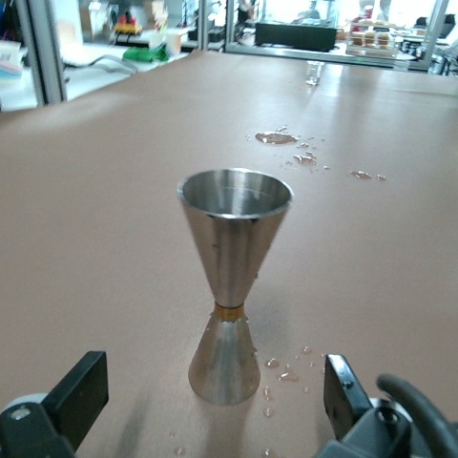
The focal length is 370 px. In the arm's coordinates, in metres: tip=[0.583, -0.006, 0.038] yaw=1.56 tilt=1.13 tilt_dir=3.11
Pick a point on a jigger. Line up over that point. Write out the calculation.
Jigger: pixel (232, 277)
Where the gripper would land: (216, 429)
Offset right in the image ≈ 0.006 m
Offset up in the image ≈ 0.017 m
Image right, in the arm's axes = (cos(yaw), sin(yaw)) = (cos(1.56), sin(1.56)) = (0.011, 1.000)
Image up, in the arm's axes = (-sin(yaw), cos(yaw)) = (-1.000, 0.011)
Move = offset right * image right + offset up * image up = 0.006 * (0.011, 1.000) + 0.017 * (-1.000, 0.011) = (-0.017, 0.006) m
Target = tip + move = (0.583, -0.006) + (-0.017, 0.006) = (0.566, 0.000) m
Distance to move = sqrt((-0.017)^2 + 0.006^2) = 0.018 m
Lined up before moving (within 0.02 m)? 0.018 < 0.02, so yes
